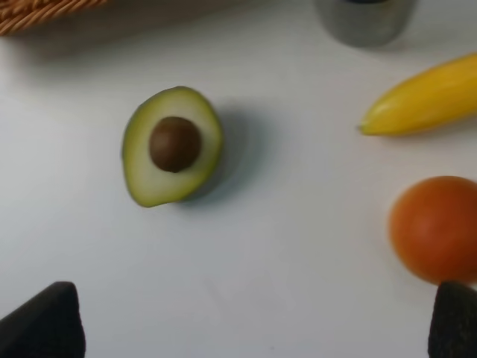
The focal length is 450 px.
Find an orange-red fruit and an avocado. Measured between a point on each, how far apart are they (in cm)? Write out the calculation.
Orange-red fruit: at (433, 221), depth ≈ 27.1 cm
Avocado: at (173, 142), depth ≈ 30.9 cm
Difference in the image plane ≈ 16.7 cm
Depth difference = 30.9 - 27.1 = 3.8 cm
Distance = sqrt(difference in the image plane^2 + depth difference^2) = sqrt(16.7^2 + 3.8^2) = 17.1 cm
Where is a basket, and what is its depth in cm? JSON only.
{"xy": [19, 14], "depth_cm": 33.6}
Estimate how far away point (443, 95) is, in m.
0.291
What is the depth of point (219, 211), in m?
0.352
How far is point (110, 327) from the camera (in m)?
0.366
